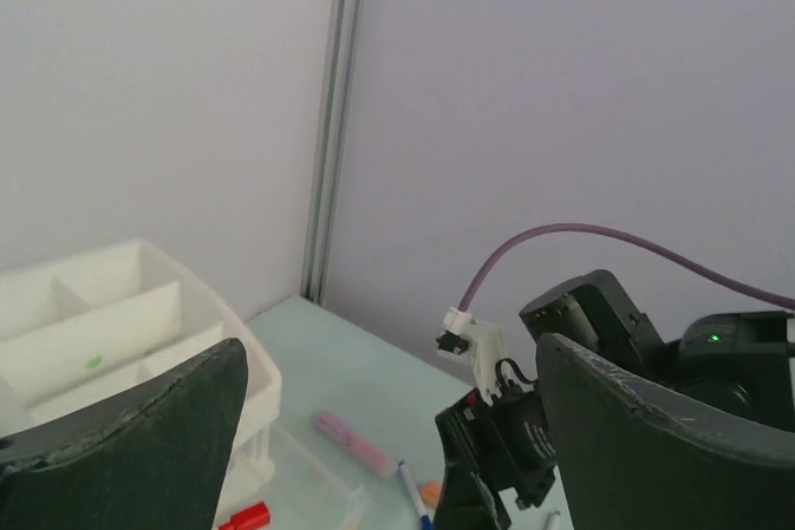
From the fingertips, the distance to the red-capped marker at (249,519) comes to twenty-four centimetres.
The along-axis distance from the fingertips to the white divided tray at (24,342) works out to eight centimetres.
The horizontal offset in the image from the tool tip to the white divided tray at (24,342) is twenty-one centimetres to the left.
